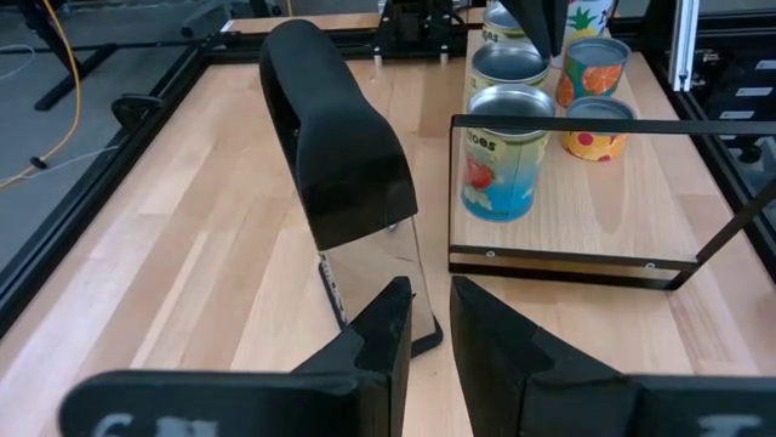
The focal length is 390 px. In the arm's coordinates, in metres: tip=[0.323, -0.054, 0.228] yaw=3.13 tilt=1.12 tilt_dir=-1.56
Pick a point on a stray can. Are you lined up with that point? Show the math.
Stray can: pixel (502, 29)
Going straight down, the gripper lands: below the picture
Offset right in the picture: about 0.095 m
Offset up in the picture: about 0.343 m
Picture right, in the arm's axes = (cos(yaw), sin(yaw)) = (cos(3.13), sin(3.13)) = (-1.000, 0.012)
Picture up, in the arm's axes = (-sin(yaw), cos(yaw)) = (-0.012, -1.000)
Move = offset right * picture right + offset up * picture up = 0.095 * (-1.000, 0.012) + 0.343 * (-0.012, -1.000) = (-0.099, -0.342) m
Target = tip + move = (0.323, -0.054) + (-0.099, -0.342) = (0.224, -0.396) m
Distance to move = sqrt((-0.099)^2 + (-0.342)^2) = 0.356 m
Lined up (within 0.02 m)? 0.356 >= 0.02, so no
